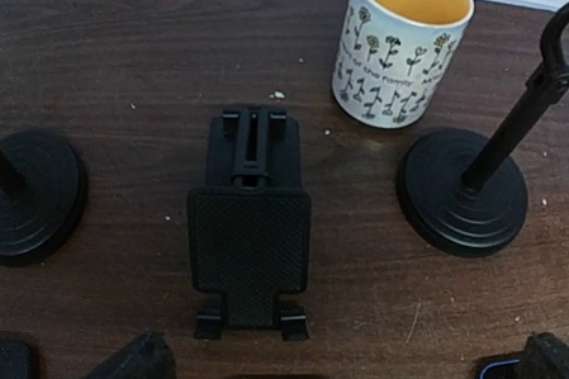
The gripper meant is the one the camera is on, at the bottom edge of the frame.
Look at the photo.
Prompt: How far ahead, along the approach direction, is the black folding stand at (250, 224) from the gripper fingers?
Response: 12.5 centimetres more.

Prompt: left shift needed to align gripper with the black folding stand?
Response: Yes.

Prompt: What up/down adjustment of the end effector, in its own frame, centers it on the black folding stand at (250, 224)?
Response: It's 4.8 centimetres down in the gripper's frame.

